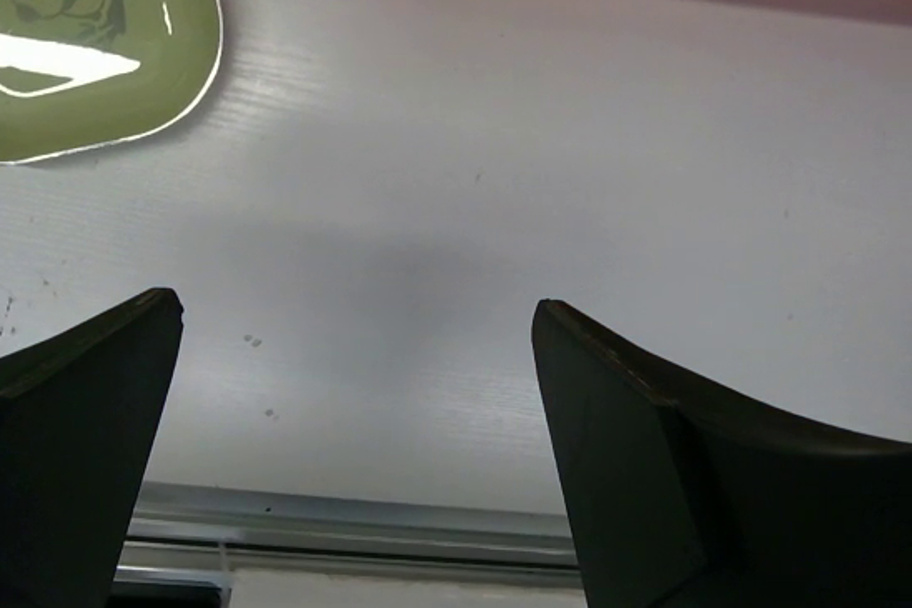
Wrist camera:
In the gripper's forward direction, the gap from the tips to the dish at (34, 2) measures 18.4 centimeters.
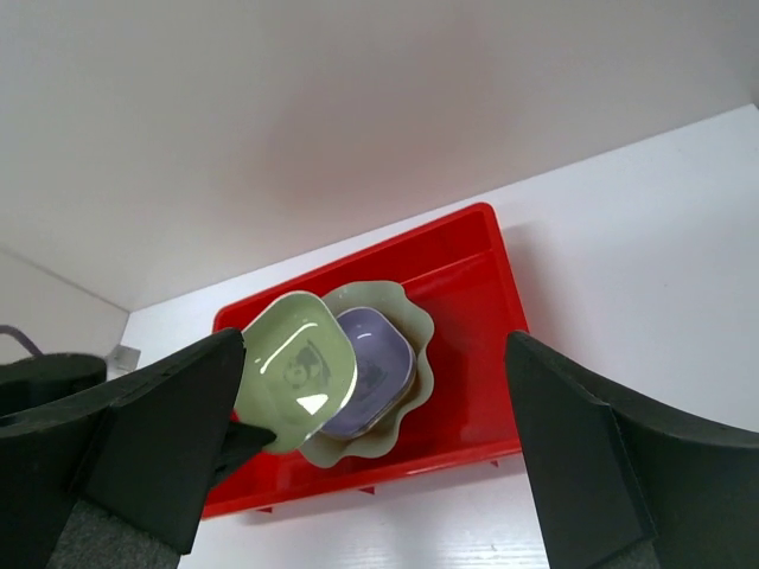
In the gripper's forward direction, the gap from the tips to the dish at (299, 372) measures 16.2 centimeters.
